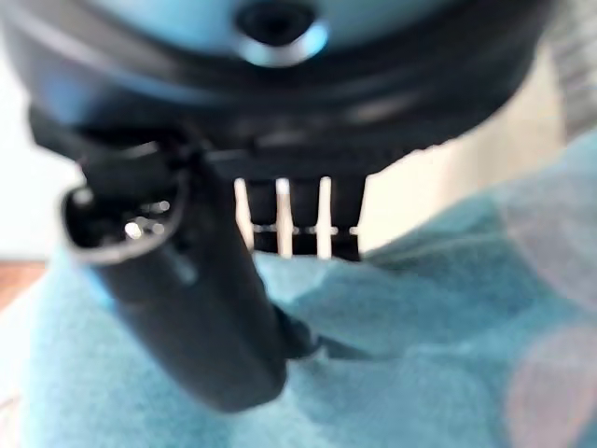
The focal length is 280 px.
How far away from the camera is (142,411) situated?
0.119 meters

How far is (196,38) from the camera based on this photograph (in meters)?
0.041

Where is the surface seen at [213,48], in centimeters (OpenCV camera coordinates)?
(-1.3, -2.8, 4.2)

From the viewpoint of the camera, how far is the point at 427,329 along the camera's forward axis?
0.403 feet

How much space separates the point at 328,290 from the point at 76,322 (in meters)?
0.111

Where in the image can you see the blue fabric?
(420, 355)

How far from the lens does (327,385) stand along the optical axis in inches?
4.78

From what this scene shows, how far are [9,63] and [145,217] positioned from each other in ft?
0.110

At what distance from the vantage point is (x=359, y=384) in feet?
0.398

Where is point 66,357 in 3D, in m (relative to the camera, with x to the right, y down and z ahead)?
(-0.096, 0.051, 0.116)

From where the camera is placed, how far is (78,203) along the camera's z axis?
2.50 inches

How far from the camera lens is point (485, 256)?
12.7 cm

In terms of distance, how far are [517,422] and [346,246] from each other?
0.101 metres

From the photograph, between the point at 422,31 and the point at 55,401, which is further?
the point at 55,401

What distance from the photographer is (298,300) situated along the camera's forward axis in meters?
0.135

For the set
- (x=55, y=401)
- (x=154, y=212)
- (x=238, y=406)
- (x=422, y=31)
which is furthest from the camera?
(x=55, y=401)

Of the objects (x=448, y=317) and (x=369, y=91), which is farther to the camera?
(x=448, y=317)
